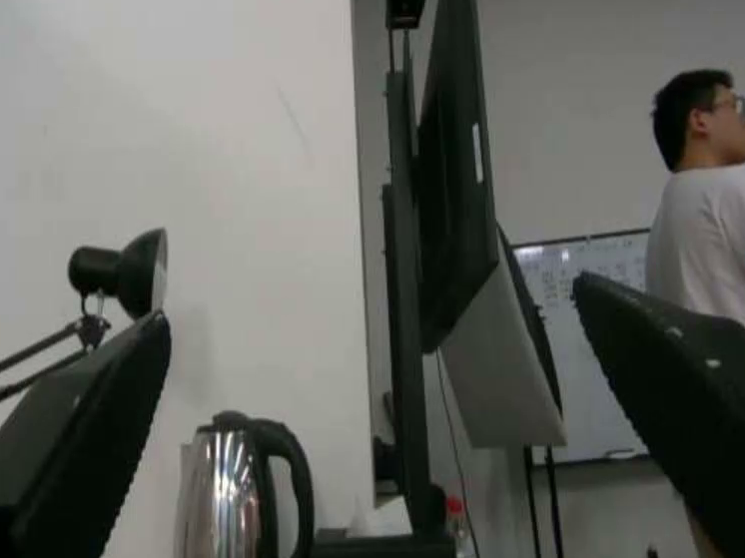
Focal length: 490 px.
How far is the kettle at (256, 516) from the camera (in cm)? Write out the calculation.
True span ≈ 20.3 cm
Edge pixels: (176, 513), (313, 519)
Span in the image = √((313 - 176)² + (519 - 513)²) = 137 px
Distance = focal length × true span / span in the image = 490 × 20.3 / 137 = 72.6 cm
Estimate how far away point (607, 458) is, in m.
2.535
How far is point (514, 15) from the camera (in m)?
2.821
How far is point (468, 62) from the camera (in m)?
0.841
